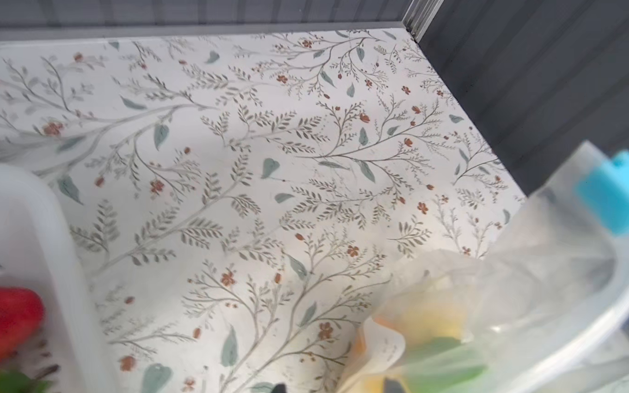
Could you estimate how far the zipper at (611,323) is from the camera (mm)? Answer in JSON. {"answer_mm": 57}
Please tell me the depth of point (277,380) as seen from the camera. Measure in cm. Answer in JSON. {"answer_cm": 26.9}
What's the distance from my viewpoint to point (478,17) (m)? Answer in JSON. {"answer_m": 0.563}
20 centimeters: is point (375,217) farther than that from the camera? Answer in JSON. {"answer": true}
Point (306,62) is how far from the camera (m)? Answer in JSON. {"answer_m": 0.481}
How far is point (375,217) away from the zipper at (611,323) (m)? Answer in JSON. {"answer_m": 0.327}
